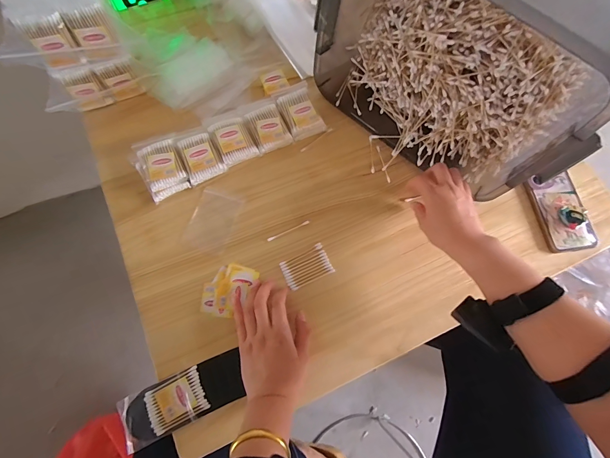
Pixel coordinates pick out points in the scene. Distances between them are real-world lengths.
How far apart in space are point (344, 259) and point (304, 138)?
21.8 centimetres

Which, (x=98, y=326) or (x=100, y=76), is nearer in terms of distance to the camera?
(x=100, y=76)

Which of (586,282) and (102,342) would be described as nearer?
(586,282)

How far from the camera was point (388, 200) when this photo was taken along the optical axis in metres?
0.500

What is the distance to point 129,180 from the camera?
497 mm

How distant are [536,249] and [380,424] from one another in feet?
2.104

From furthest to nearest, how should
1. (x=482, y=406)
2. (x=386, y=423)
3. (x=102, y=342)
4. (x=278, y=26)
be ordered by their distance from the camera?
1. (x=102, y=342)
2. (x=386, y=423)
3. (x=278, y=26)
4. (x=482, y=406)

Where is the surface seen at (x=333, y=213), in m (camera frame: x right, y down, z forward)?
(0.045, -0.025, 0.495)

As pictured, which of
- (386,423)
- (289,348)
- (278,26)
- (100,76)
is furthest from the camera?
(386,423)

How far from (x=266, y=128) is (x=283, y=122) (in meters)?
0.029

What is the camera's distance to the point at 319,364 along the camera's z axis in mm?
410

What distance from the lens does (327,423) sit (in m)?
0.832

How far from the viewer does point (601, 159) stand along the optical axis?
1231 millimetres

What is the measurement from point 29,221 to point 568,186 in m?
1.503

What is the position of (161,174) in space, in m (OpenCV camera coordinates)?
(-0.218, -0.082, 0.464)

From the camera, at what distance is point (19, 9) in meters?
0.397

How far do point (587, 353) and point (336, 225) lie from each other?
319 millimetres

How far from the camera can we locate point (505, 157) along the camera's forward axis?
46.0 cm

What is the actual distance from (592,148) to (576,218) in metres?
0.168

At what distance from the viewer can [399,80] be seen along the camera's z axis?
484mm

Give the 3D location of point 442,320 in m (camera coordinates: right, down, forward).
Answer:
(0.194, 0.129, 0.433)

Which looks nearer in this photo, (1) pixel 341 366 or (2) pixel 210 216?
(1) pixel 341 366

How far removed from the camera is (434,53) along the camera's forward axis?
0.439 m
